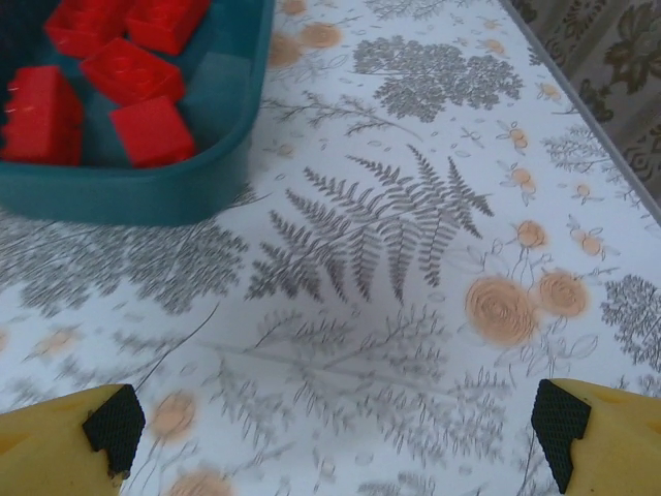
Operator: Guess how far point x=521, y=319 is from the lens. Round it. Tell me briefly.
Robot: Somewhere near 0.22m.
Operator: Are the camera and point x=347, y=252 separated by more than 0.29m? Return a boolean.
Robot: false
Operator: I'm trying to tell which is farther from the camera, point x=452, y=382 or point x=570, y=94. Answer in a sentence.
Robot: I'd go with point x=570, y=94.
Operator: I want to know how far point x=404, y=410 is from point x=521, y=319. Round it. Tell me briefly.
Robot: Approximately 0.08m.
